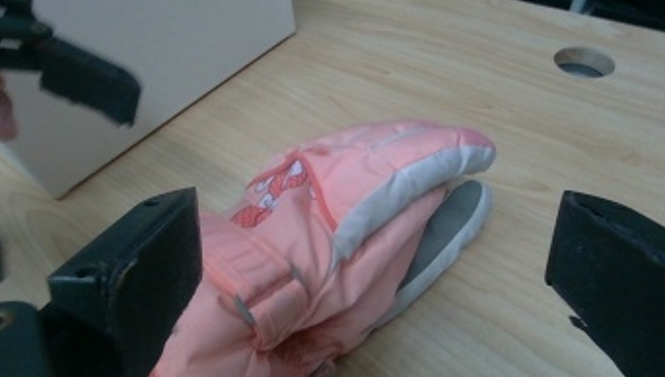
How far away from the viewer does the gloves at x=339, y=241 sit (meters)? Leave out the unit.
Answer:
0.171
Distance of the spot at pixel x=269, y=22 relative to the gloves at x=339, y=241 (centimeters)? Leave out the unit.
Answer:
30.5
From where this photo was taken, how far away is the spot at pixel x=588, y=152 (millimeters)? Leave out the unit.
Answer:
305
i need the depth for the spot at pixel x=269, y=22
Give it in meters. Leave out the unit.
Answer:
0.408
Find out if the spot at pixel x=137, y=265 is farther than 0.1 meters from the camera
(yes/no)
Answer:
no
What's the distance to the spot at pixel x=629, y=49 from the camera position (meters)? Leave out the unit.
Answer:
0.387
